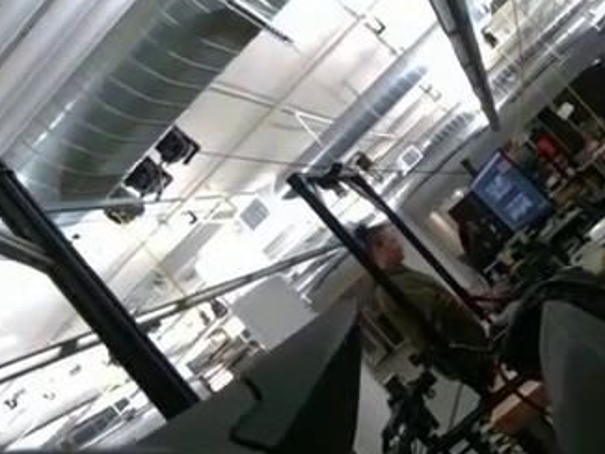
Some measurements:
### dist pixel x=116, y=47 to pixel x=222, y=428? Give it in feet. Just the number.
8.9

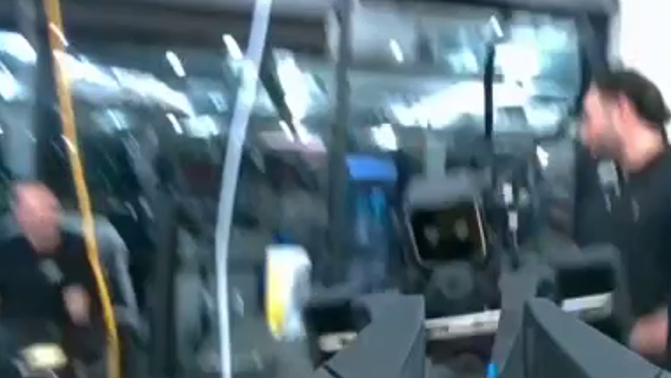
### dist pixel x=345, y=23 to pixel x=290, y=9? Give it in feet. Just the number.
0.9

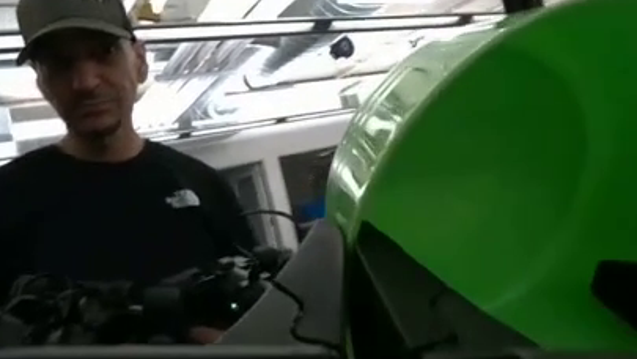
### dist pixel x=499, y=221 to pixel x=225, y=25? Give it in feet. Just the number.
10.4

